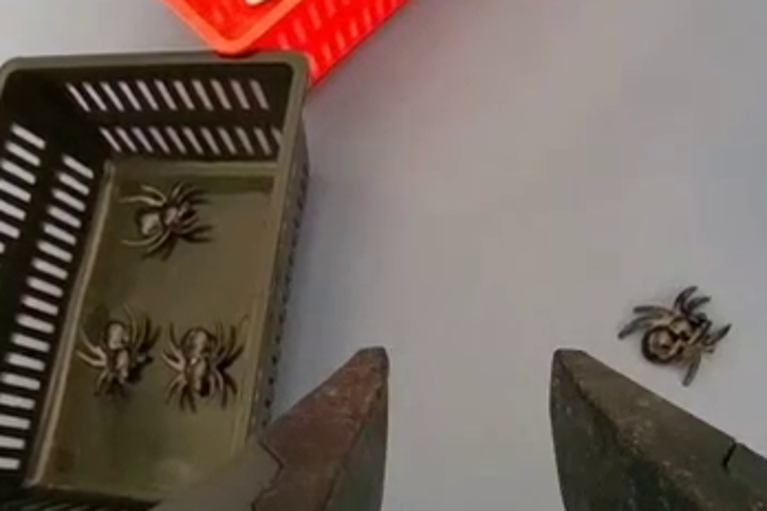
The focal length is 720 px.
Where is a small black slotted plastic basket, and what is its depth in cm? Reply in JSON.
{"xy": [9, 446], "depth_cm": 24.2}
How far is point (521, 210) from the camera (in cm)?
25.0
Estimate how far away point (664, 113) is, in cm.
25.1
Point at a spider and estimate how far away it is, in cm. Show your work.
Position in the image: (679, 338)
Edges: (650, 361), (697, 298)
Apparent size = sqrt((697 - 650)^2 + (361 - 298)^2) = 79 px
True size ≈ 2.6 cm
Depth = focal length * true size / apparent size = 720 * 2.6 / 79 = 23.7 cm
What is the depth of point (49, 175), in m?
0.260
